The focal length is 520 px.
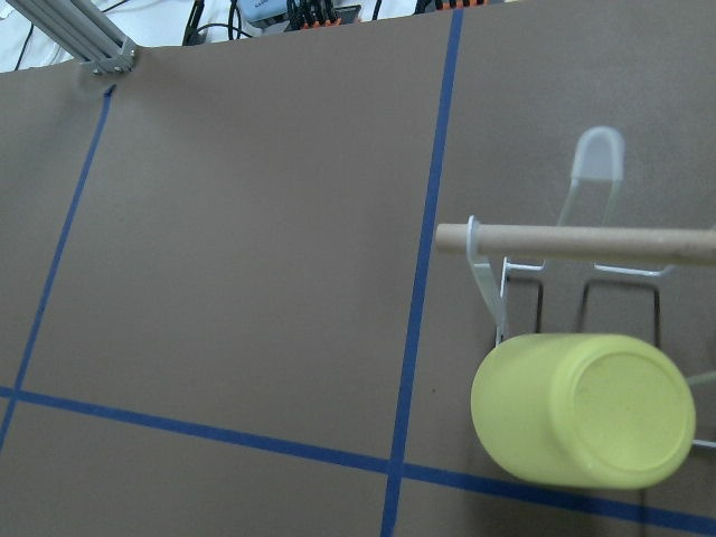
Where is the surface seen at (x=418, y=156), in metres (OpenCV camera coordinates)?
(0.050, -0.094, 0.437)

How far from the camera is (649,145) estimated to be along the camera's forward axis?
1.229 feet

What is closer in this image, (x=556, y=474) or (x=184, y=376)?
(x=556, y=474)

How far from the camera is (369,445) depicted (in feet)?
1.228

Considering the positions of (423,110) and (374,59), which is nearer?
(423,110)

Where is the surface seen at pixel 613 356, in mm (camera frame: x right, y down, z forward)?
(96, 34, 195)

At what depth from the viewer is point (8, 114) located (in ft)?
2.176

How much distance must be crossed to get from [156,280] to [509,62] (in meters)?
0.374

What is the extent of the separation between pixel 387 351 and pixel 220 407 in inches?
5.84

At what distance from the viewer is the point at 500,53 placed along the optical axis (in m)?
0.442

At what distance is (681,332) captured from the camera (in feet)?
1.074

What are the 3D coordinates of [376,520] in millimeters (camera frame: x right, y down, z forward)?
(12, 175, 357)

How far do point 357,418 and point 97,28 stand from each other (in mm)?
490

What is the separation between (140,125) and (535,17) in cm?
41.5

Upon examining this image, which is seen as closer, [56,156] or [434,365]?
[434,365]

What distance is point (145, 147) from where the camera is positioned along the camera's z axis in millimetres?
555

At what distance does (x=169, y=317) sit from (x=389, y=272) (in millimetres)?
211

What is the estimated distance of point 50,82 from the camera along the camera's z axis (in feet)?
2.141

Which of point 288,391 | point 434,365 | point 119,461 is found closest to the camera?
point 434,365

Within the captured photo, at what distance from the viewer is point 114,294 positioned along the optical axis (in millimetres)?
504

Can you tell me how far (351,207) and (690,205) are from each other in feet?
0.820

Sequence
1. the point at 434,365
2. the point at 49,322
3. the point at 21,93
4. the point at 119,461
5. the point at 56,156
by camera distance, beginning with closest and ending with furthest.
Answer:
the point at 434,365
the point at 119,461
the point at 49,322
the point at 56,156
the point at 21,93

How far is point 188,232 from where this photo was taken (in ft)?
1.631
